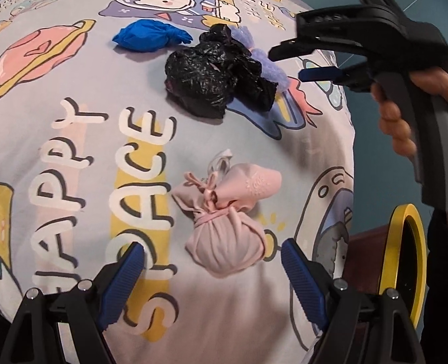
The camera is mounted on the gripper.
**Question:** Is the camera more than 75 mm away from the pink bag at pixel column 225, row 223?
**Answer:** Yes

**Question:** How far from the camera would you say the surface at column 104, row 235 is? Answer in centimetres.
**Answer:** The camera is 11.5 cm from the surface at column 104, row 235.

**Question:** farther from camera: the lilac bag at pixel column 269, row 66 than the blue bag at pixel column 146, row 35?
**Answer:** Yes

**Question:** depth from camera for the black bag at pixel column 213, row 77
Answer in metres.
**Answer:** The camera is 0.164 m from the black bag at pixel column 213, row 77.

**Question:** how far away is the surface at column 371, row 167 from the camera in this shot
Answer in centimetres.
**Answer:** I'd say 67.0 cm.

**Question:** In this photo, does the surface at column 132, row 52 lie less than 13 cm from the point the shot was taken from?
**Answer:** No

